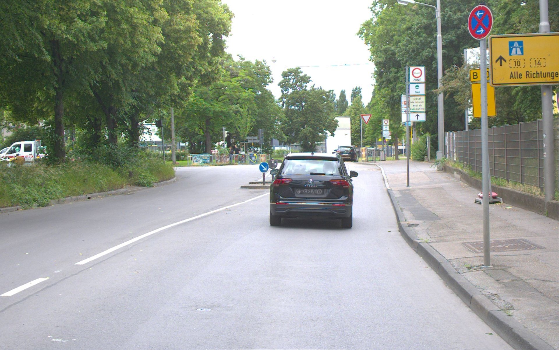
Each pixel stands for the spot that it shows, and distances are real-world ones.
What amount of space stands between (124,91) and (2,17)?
14335 millimetres

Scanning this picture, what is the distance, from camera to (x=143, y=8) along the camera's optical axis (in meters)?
34.6

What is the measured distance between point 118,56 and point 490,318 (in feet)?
110

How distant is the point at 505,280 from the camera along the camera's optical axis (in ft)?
37.0

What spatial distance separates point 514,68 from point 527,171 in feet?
19.2

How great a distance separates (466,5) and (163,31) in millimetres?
31505

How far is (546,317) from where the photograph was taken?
894cm

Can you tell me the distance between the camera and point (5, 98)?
3730cm

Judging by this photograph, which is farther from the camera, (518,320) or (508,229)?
(508,229)

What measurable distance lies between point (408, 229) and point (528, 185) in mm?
5107

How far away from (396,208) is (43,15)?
1290cm

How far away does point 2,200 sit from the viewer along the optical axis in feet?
83.7

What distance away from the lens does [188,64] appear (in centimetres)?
4986

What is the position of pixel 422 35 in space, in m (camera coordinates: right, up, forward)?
(9.23, 8.59, 63.62)

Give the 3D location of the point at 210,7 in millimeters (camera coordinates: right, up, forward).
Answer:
(-3064, 7424, 45600)

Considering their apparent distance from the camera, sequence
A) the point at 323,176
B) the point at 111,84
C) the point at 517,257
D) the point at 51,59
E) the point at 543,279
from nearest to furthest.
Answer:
1. the point at 543,279
2. the point at 517,257
3. the point at 323,176
4. the point at 51,59
5. the point at 111,84

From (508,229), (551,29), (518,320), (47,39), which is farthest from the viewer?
(47,39)

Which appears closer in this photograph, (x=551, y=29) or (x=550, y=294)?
(x=550, y=294)

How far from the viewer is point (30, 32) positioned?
3474cm

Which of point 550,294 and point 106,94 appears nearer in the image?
point 550,294

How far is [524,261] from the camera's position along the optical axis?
512 inches

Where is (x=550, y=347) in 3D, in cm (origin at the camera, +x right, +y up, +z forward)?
(207, -133, 758)

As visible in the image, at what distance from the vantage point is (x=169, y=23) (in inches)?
1535
